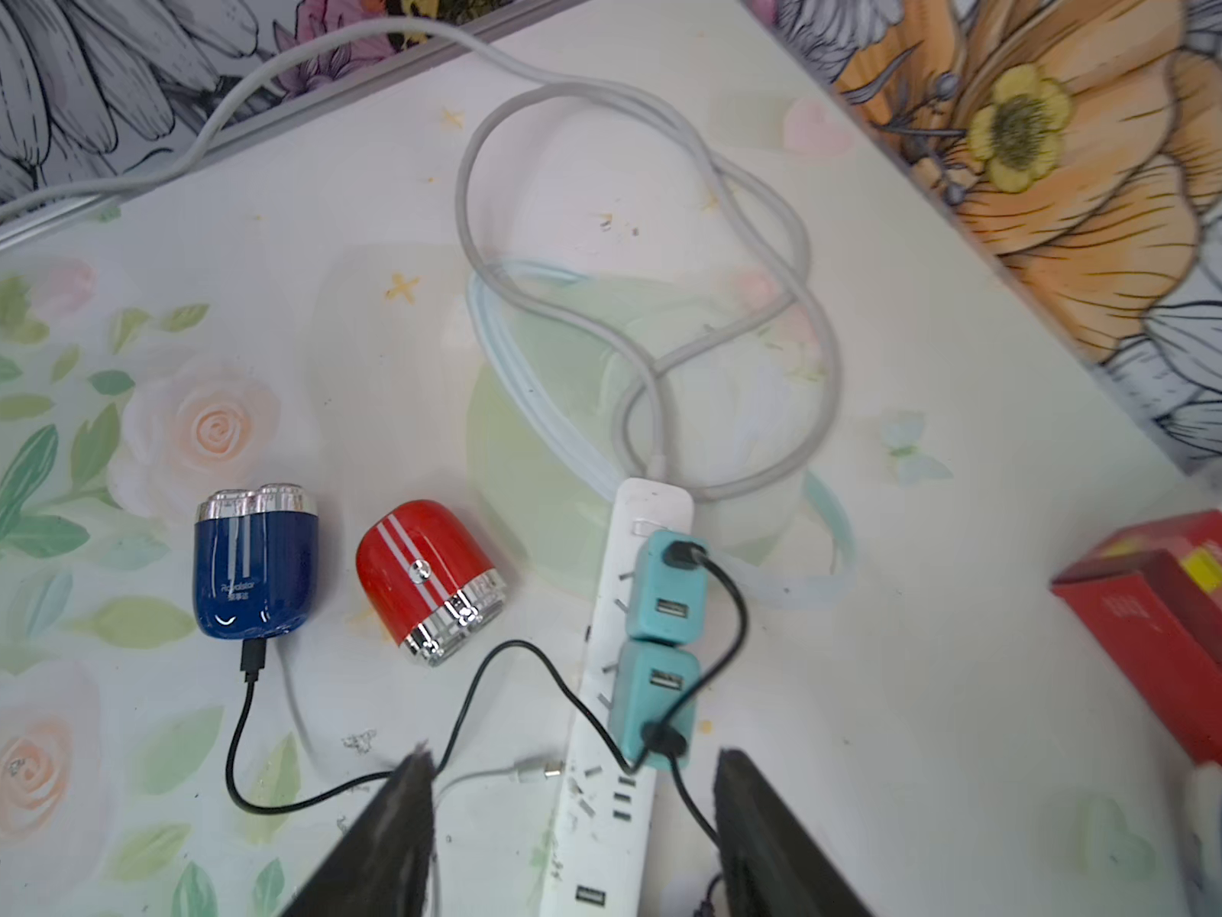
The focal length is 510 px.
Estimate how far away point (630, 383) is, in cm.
30.1
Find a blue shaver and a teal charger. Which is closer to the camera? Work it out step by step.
Blue shaver: at (253, 526), depth: about 24.4 cm
Teal charger: at (671, 584), depth: about 20.0 cm
Comparison: 20.0 < 24.4
Closer to the camera: teal charger
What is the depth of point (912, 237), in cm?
33.7
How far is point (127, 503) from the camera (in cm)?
28.1
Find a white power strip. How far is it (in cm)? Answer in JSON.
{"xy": [605, 804], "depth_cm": 22.0}
